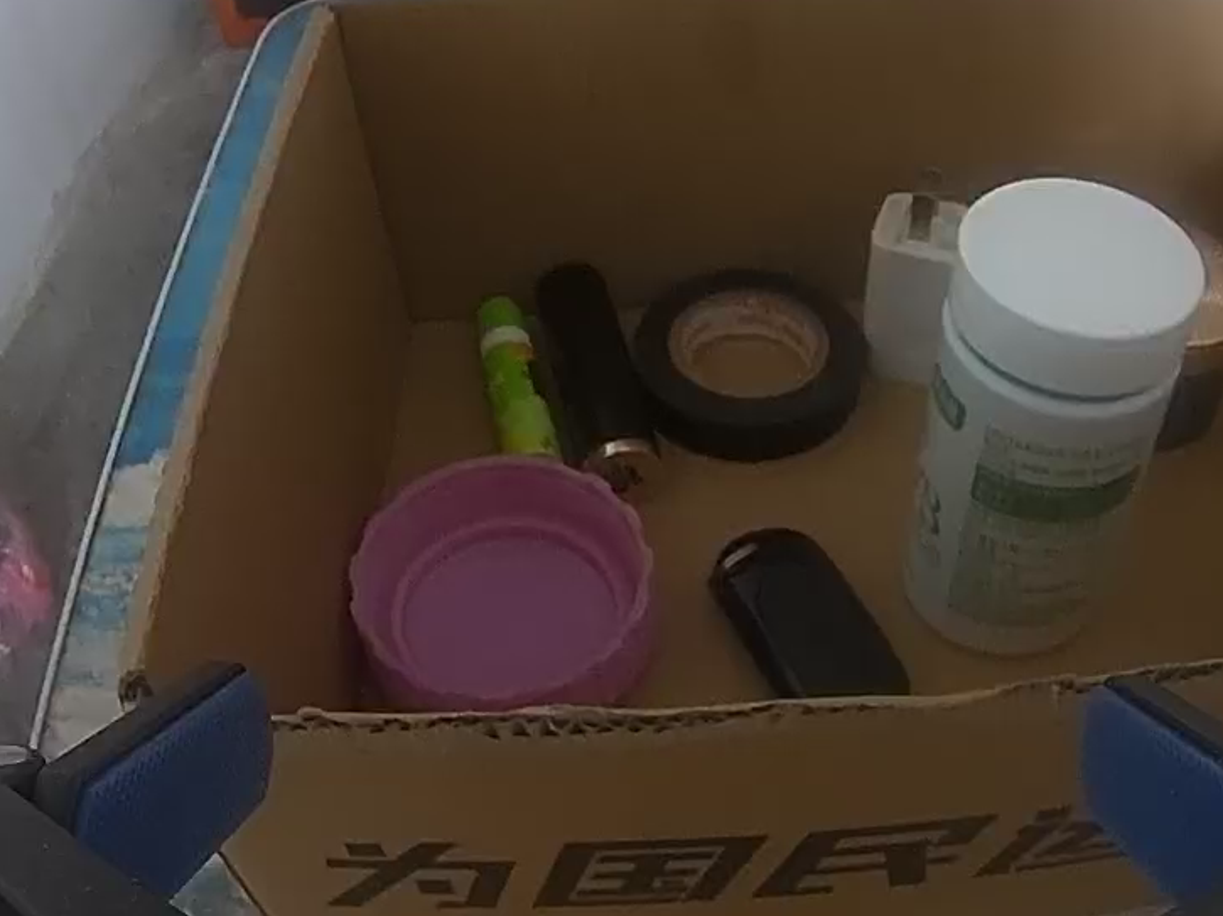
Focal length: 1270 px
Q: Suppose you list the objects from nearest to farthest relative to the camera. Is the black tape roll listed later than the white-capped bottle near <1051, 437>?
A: yes
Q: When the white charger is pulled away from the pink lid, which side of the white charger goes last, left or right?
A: left
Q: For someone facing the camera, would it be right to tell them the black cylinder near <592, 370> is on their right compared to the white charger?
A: yes
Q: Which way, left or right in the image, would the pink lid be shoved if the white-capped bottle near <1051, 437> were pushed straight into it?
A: left
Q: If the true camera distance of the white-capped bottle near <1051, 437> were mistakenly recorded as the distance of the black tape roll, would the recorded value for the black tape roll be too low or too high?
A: too low
